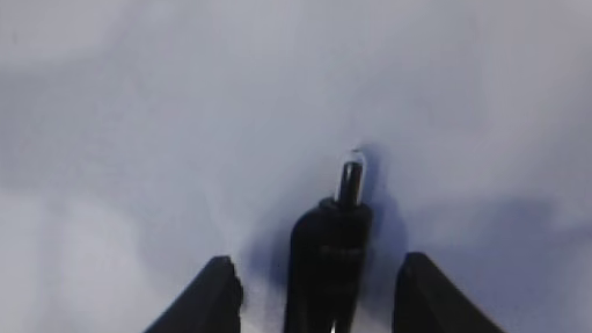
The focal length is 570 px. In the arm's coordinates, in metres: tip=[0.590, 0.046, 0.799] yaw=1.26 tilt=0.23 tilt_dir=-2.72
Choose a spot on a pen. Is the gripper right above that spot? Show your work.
Pen: pixel (327, 330)
Going straight down, the gripper lands at: (313, 271)
Gap right in the picture: about 0.004 m
Gap up in the picture: about -0.008 m
Picture right, in the arm's axes = (cos(yaw), sin(yaw)) = (cos(1.26), sin(1.26)) = (0.306, 0.952)
Picture up, in the arm's axes = (-sin(yaw), cos(yaw)) = (-0.952, 0.306)
Move = gap right * picture right + gap up * picture up = 0.004 * (0.306, 0.952) + (-0.008) * (-0.952, 0.306) = (0.009, 0.001) m
New position = tip + move = (0.590, 0.046) + (0.009, 0.001) = (0.599, 0.047) m
Length of the move = sqrt(0.009^2 + 0.001^2) = 0.009 m
Lined up (within 0.02 m)? 0.009 < 0.02, so yes
